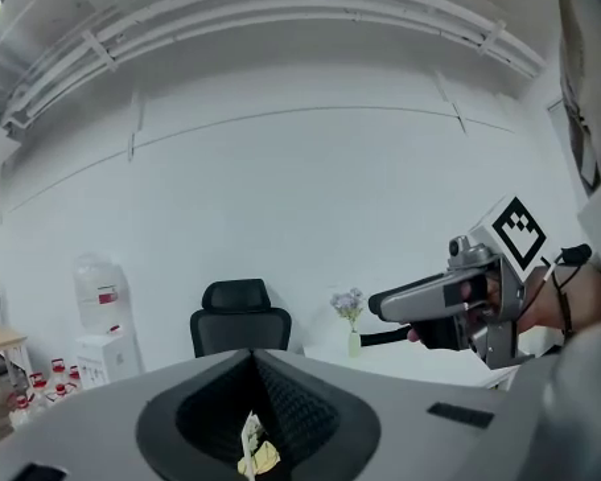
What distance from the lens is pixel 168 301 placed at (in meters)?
0.98

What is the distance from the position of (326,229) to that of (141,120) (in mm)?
1561

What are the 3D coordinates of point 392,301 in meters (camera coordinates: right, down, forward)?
(0.088, 0.056, 0.181)

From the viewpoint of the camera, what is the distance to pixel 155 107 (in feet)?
3.61

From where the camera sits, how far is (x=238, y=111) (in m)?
1.14

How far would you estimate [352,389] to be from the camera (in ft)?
0.21

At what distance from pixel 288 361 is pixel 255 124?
1337mm

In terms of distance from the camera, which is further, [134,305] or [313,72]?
[313,72]

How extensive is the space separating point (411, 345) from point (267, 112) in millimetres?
1549

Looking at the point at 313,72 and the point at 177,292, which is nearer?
the point at 177,292

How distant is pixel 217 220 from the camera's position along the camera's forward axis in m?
1.06

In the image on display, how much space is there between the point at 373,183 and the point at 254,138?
0.75 meters

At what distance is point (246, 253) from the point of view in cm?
105.5

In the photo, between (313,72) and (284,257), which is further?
(313,72)

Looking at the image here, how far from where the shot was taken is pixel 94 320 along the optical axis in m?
0.71

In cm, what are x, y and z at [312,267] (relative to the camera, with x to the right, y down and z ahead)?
(6.6, 14.6, 108.3)

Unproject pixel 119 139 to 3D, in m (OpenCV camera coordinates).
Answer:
(-1.330, -0.826, 1.042)

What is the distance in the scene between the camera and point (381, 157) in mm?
1187

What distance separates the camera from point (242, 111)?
1145 mm

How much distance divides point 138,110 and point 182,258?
4.263 feet

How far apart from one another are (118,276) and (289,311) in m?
1.12
